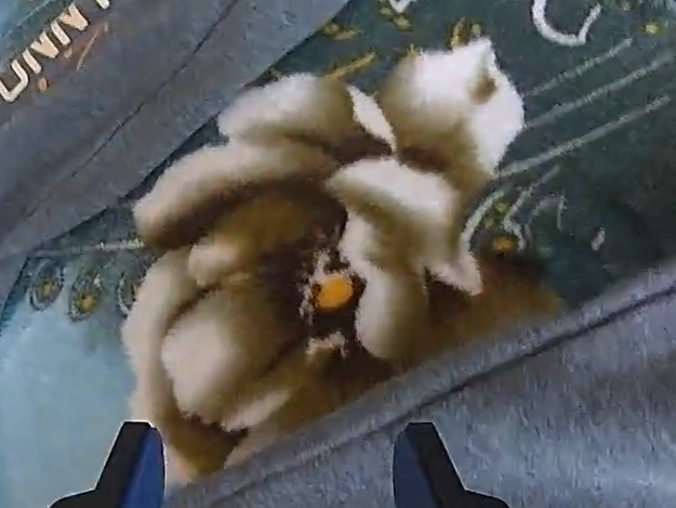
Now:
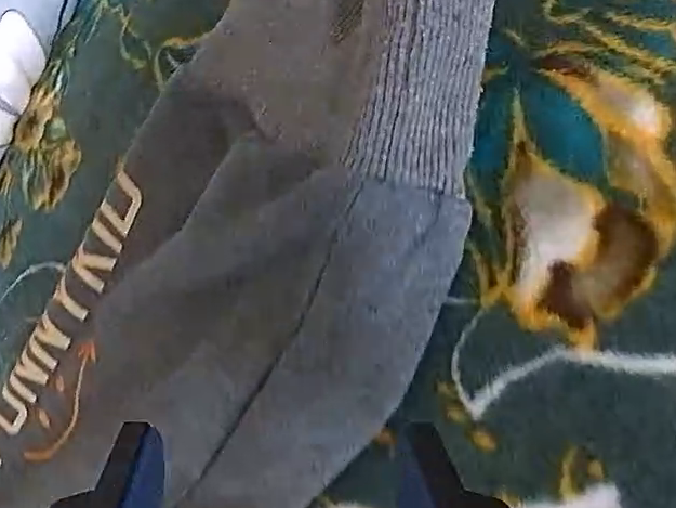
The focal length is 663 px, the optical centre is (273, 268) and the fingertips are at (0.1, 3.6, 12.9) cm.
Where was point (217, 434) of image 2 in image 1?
[212, 20]
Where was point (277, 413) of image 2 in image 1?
out of view
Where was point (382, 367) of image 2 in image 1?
out of view
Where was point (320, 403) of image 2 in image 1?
out of view
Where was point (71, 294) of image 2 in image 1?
out of view
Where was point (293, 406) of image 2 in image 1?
out of view
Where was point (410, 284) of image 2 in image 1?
out of view
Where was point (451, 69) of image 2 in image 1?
out of view
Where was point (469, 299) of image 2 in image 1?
out of view
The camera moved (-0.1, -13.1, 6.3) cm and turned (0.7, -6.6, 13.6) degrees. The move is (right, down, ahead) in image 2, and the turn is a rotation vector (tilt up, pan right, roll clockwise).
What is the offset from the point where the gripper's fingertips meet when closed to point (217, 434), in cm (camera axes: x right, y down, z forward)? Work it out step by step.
In image 1: (212, 20)
Lens distortion: small
Corrected for the turn = (212, 20) rotated by (-0.7, 6.6, -13.6) degrees = (233, 43)
Disparity in y = 43 - 434 = -391 px
Pixels from centre = 43 - 268 = -225 px
Depth = (focal length · move down - pixels from centre · move ahead) / disparity = (663 · (-13.1) - (-225) · 6.3) / (-391) = (-8685.3 - (-1417.5)) / (-391) = -7267.8 / (-391) = 18.6 cm
Right of the camera = (x - centre x) · depth / focal length = (217 - 273) · 18.6 / 663 = -1.6 cm
Down from the camera = (y - centre y) · depth / focal length = (434 - 268) · 18.6 / 663 = 4.7 cm
From the fingertips = (right, down, depth) - fingertips = (-1.6, 4.7, 18.6) - (0.1, 3.6, 12.9) = (-1.7, 1.1, 5.7) cm
Between the fingers? no
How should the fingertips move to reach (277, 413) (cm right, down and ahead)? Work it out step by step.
In image 1: out of view, so can't triangulate
Estimated depth ≈ 17.0 cm
Right of the camera = (x - centre x) · depth / focal length = (277 - 273) · 17.0 / 663 = 0.1 cm
Down from the camera = (y - centre y) · depth / focal length = (413 - 268) · 17.0 / 663 = 3.7 cm
From the fingertips = (right, down, depth) - fingertips = (0.1, 3.7, 17.0) - (0.1, 3.6, 12.9) = (0.0, 0.1, 4.1) cm
Between the fingers? no
